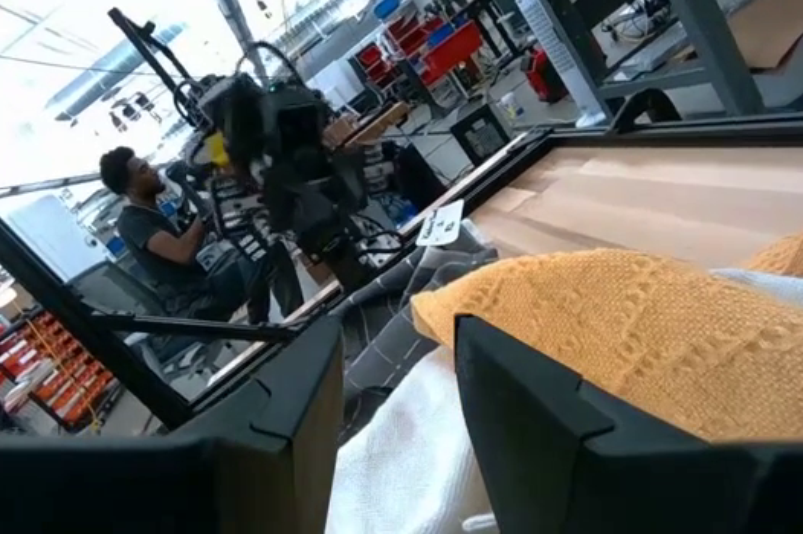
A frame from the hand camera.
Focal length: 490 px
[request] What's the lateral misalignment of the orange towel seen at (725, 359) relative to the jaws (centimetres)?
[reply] Maybe 11.6 cm to the right.
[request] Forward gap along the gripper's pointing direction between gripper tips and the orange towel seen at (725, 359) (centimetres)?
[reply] The orange towel seen at (725, 359): 4.8 cm.
